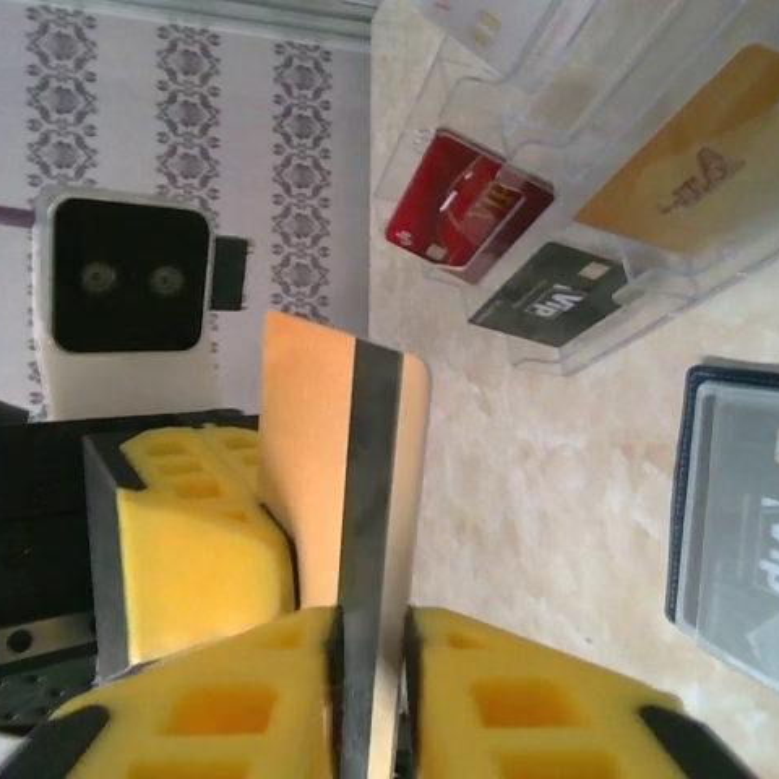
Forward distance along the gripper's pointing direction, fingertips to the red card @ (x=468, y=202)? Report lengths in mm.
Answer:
226 millimeters.
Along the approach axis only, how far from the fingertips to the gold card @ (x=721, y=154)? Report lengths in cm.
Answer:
13.9 centimeters.
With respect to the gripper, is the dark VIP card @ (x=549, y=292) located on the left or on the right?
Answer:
Right.
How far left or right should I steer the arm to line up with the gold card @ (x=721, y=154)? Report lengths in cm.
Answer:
10.8 centimeters right.
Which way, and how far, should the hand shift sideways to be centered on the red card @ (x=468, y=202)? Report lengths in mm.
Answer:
43 millimeters right.
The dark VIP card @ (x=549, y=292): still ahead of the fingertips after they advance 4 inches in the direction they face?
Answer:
Yep.
